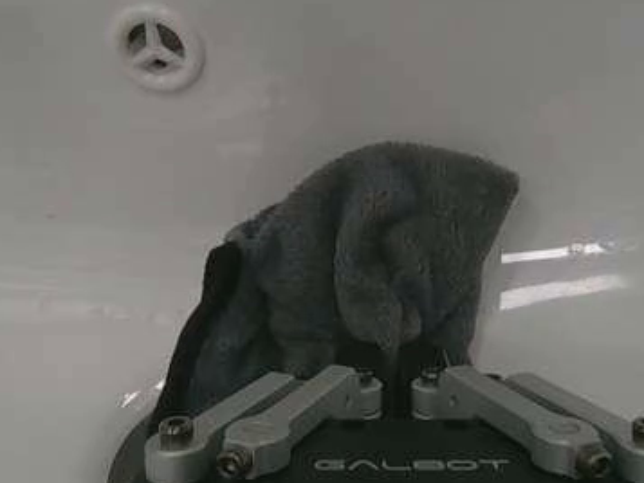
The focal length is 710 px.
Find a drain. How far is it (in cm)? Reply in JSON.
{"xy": [163, 51], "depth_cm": 20.3}
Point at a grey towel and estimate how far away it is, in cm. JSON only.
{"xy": [370, 255], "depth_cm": 18.6}
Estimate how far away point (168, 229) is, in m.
0.244
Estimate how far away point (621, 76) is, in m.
0.192
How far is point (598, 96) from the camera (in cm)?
19.7
